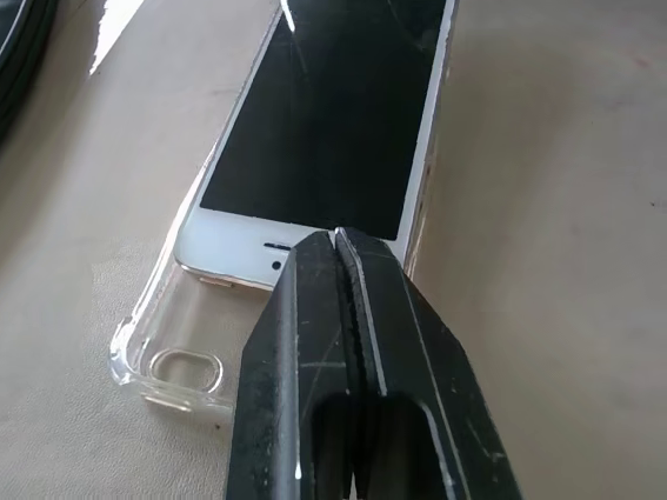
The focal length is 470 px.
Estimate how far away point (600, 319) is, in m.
0.095
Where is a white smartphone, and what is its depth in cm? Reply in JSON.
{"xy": [320, 150], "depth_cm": 12.6}
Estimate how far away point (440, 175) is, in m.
0.121
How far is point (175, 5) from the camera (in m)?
0.210
